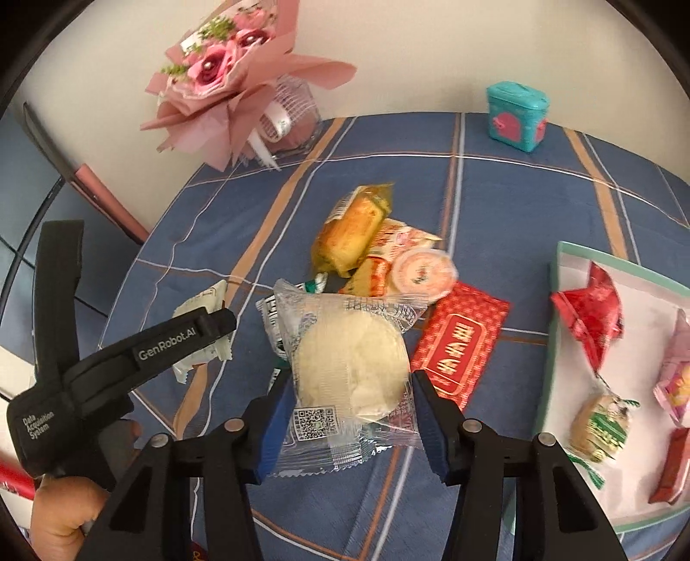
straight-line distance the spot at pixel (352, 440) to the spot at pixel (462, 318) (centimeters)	13.2
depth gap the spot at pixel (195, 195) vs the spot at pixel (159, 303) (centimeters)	13.6
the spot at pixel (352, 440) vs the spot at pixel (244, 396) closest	spot at pixel (352, 440)
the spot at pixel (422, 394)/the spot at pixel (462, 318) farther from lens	spot at pixel (462, 318)
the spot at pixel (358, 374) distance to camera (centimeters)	11.4
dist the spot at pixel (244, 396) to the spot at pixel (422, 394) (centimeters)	19.2
